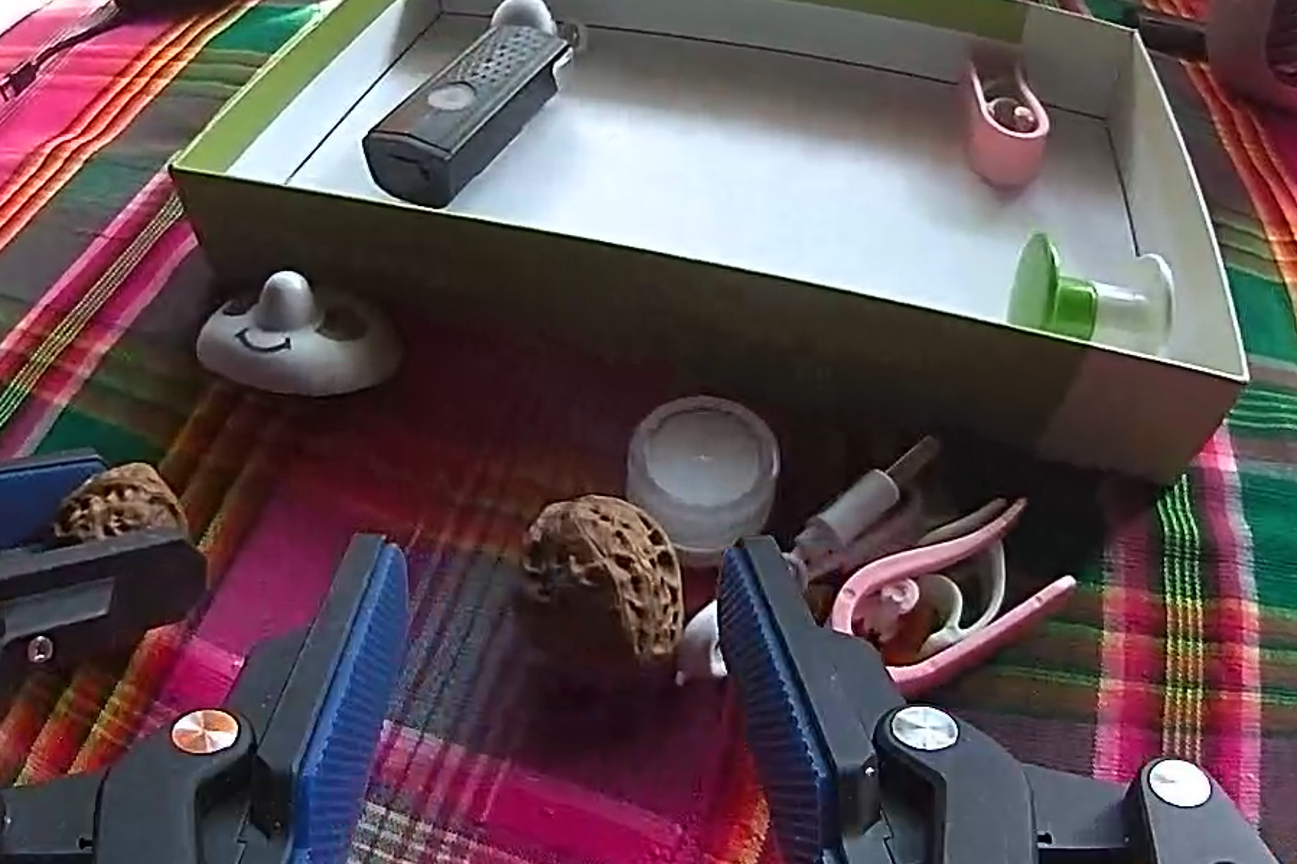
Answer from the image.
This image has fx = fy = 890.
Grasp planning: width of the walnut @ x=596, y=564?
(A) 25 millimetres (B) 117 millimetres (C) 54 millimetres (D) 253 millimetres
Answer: A
